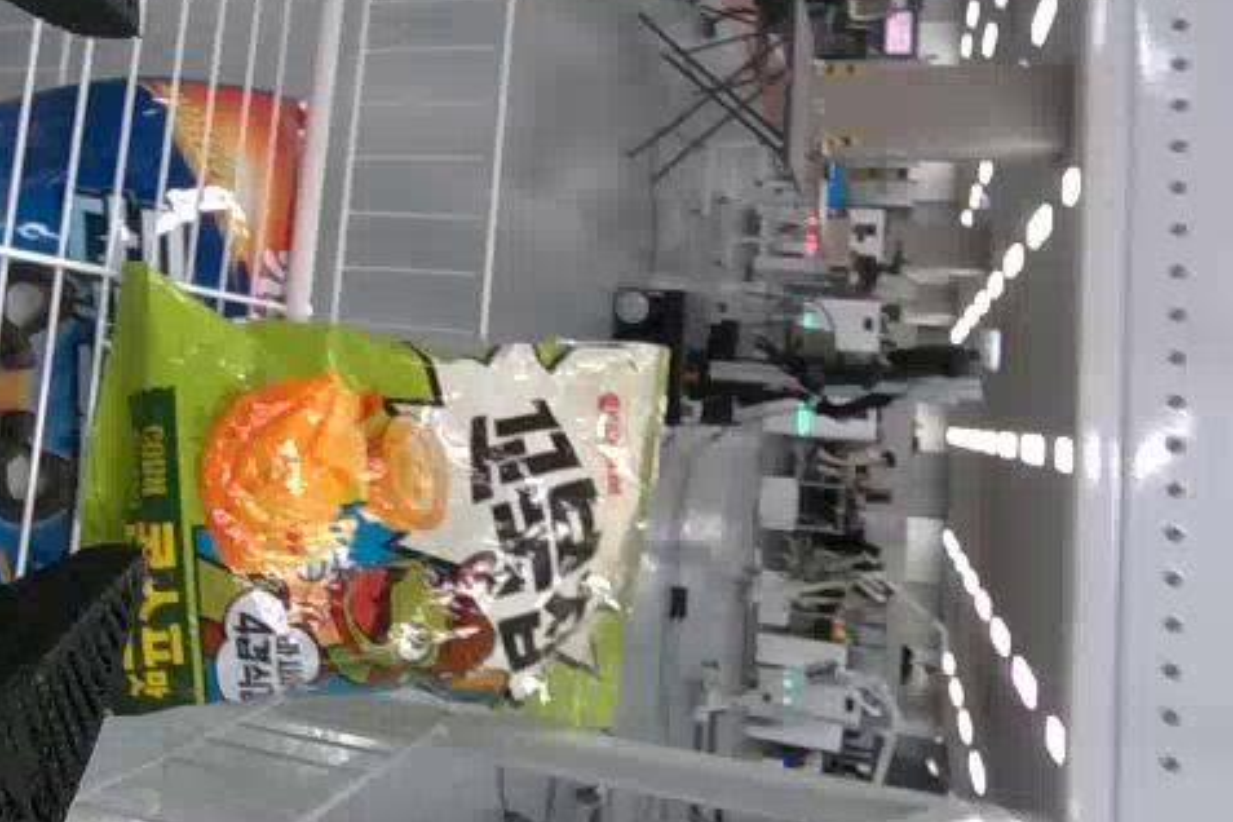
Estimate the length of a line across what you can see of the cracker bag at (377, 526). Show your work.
Real size ≈ 22.3 cm
Endpoints: (85, 480), (632, 566)
Apparent size = √((632 - 85)² + (566 - 480)²) = 554 px
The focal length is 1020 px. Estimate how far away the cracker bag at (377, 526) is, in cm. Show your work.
Depth = focal length × real size / apparent size = 1020 × 22.3 / 554 = 41.1 cm
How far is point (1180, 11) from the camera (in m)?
0.400
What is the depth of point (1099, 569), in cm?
38.3
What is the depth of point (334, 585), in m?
0.377
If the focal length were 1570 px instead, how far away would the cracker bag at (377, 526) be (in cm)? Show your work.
Depth = focal length × real size / apparent size = 1570 × 22.3 / 554 = 63.2 cm
